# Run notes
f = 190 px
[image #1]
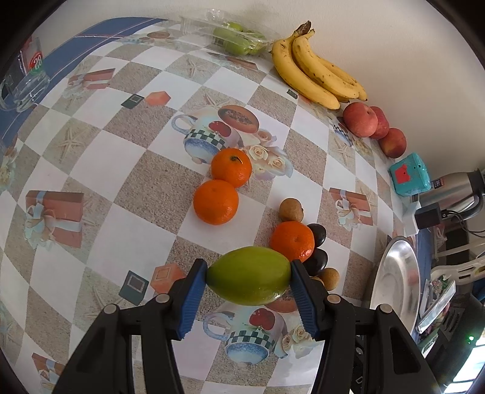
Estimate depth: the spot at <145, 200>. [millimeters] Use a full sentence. In camera coordinates, the spot at <145, 200> has a depth of 148 millimetres.
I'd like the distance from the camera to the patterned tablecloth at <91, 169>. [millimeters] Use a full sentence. The patterned tablecloth at <91, 169> appears at a camera distance of 132 millimetres.
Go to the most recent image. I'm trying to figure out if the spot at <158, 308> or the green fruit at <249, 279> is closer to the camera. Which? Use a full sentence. Between the spot at <158, 308> and the green fruit at <249, 279>, the one more in the foreground is the spot at <158, 308>.
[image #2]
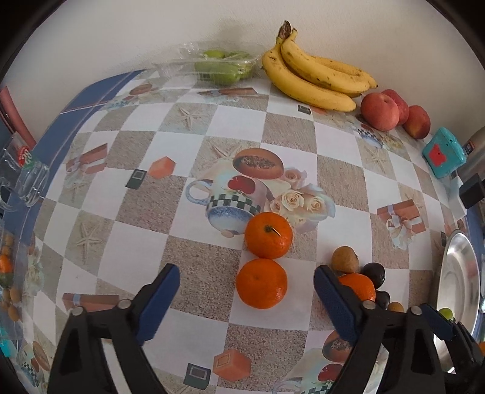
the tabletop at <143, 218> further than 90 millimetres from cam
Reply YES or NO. YES.
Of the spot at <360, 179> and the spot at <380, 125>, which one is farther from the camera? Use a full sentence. Seen from the camera, of the spot at <380, 125> and the spot at <360, 179> the further one is the spot at <380, 125>.
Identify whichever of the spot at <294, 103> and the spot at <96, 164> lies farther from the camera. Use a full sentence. In this photo, of the spot at <294, 103> and the spot at <96, 164>, the more distant one is the spot at <294, 103>.
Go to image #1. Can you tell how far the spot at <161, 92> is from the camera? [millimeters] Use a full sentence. The distance from the camera to the spot at <161, 92> is 181 millimetres.
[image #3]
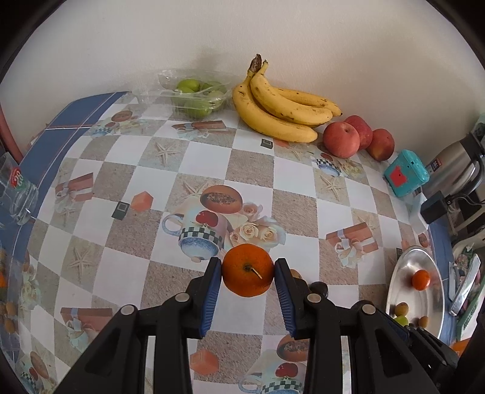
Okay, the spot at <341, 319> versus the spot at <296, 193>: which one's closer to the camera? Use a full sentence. Of the two, the spot at <341, 319> and the spot at <296, 193>, the one nearest the camera is the spot at <341, 319>.
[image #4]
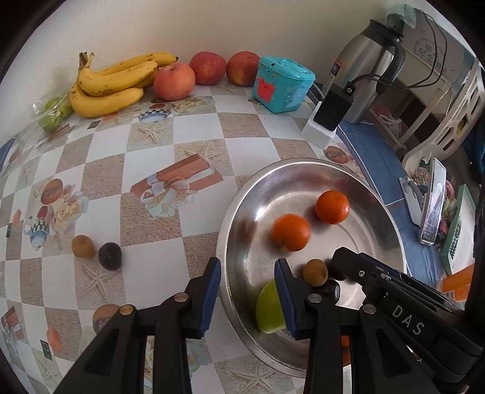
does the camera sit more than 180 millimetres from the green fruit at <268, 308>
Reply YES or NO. NO.
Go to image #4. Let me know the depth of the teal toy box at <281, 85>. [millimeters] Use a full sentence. The camera sees the teal toy box at <281, 85> at a depth of 236 millimetres.
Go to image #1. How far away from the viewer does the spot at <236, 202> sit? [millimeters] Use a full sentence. The spot at <236, 202> sits 152 millimetres from the camera.
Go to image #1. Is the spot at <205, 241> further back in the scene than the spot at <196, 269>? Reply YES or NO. YES.
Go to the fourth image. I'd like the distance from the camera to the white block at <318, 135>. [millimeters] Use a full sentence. The estimated depth of the white block at <318, 135> from the camera is 258 millimetres.
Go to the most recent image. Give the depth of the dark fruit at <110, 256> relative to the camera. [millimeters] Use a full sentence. The estimated depth of the dark fruit at <110, 256> from the camera is 132 millimetres.
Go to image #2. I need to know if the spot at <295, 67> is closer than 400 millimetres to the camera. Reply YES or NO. YES.
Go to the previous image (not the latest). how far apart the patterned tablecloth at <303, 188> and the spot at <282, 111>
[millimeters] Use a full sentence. Taking depth into account, the patterned tablecloth at <303, 188> and the spot at <282, 111> are 137 millimetres apart.
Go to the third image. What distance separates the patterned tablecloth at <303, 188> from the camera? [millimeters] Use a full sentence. The photo places the patterned tablecloth at <303, 188> at a depth of 268 millimetres.
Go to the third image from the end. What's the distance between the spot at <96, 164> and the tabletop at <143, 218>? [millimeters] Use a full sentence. From the spot at <96, 164> to the tabletop at <143, 218> it is 127 millimetres.
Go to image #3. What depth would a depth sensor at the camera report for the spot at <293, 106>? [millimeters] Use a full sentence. The spot at <293, 106> is at a depth of 272 millimetres.
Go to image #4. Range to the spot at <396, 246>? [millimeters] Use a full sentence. In camera coordinates, the spot at <396, 246> has a depth of 186 millimetres.
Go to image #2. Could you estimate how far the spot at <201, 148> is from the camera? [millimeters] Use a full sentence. The estimated depth of the spot at <201, 148> from the camera is 199 millimetres.
